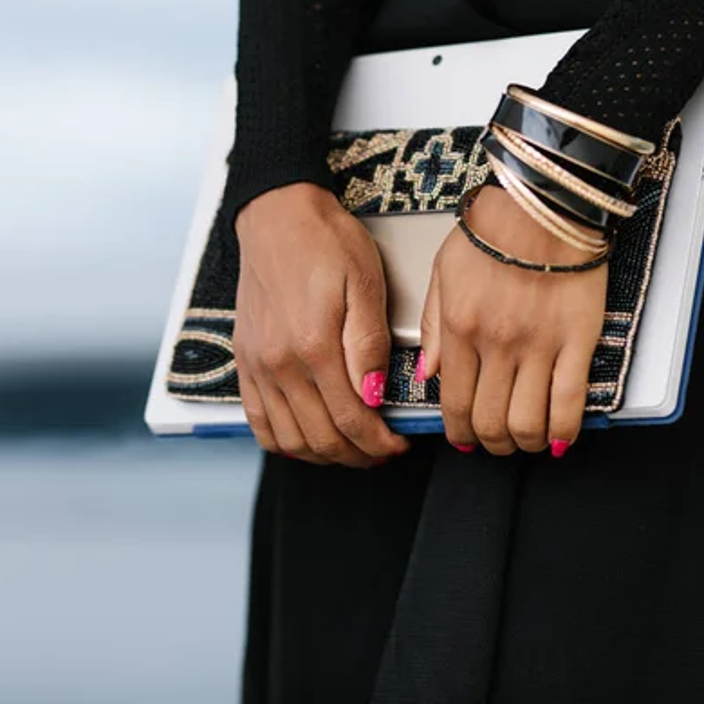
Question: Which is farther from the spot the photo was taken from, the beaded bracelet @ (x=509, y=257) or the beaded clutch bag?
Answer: the beaded clutch bag

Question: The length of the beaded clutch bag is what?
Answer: 259 mm

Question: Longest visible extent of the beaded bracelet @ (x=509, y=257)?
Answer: 73 mm

